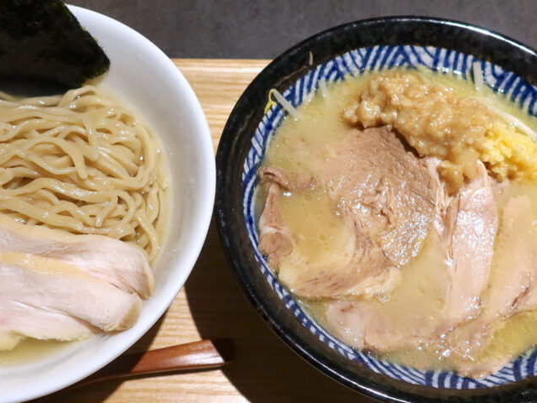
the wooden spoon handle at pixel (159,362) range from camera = 14 inches.
